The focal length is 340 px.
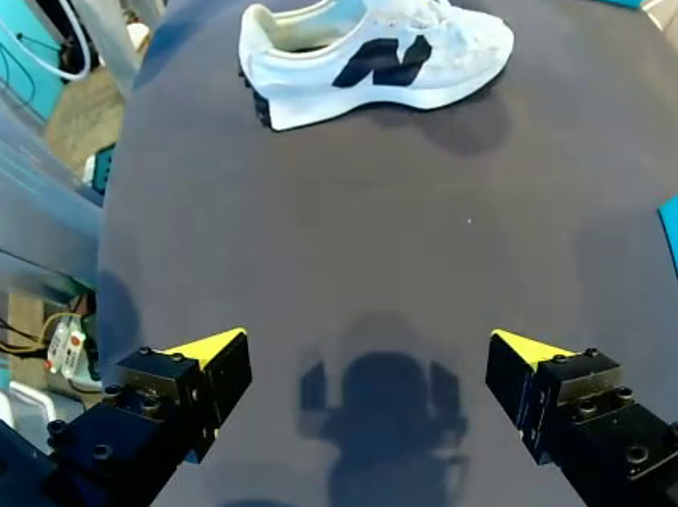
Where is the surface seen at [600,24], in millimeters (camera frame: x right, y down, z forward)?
(421, -361, 319)

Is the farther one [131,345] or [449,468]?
[131,345]

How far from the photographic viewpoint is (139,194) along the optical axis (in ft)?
1.09

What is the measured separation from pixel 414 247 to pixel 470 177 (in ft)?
0.29

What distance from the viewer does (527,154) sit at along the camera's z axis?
0.936ft

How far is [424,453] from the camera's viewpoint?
237 millimetres

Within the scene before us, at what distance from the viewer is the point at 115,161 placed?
35.4cm

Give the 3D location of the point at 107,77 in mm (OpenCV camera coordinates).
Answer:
(-1521, -1049, 1538)

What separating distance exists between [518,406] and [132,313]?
1.130ft

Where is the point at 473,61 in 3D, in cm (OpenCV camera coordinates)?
(13.0, -18.7, 27.0)

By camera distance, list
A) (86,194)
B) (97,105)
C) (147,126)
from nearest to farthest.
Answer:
(147,126)
(86,194)
(97,105)

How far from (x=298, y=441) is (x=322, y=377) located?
63 mm

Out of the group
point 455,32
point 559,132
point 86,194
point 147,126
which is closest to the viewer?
point 455,32

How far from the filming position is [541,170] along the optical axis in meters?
0.28

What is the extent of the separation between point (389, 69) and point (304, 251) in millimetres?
182

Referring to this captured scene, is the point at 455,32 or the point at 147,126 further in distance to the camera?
the point at 147,126

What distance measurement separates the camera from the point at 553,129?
0.29 m

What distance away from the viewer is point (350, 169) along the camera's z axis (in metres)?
0.30

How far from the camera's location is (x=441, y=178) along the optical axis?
11.48 inches

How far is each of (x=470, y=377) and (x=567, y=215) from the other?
178 mm

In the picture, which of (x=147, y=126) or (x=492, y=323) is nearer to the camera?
(x=492, y=323)

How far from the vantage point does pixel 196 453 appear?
7.5 cm
